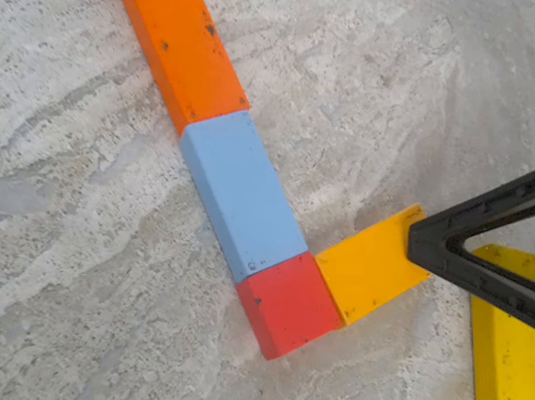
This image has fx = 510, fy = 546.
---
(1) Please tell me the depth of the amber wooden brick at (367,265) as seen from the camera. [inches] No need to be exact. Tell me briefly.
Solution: About 8 inches.
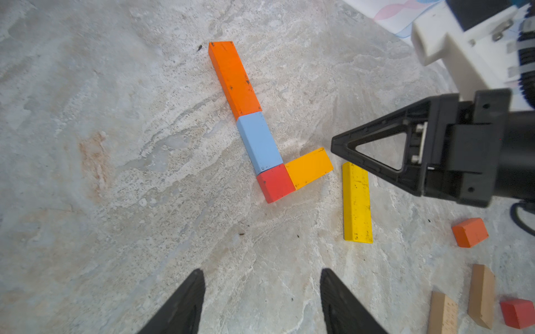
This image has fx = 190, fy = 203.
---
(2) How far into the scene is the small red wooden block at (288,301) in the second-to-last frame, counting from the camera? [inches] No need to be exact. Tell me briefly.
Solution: 8 inches or so.
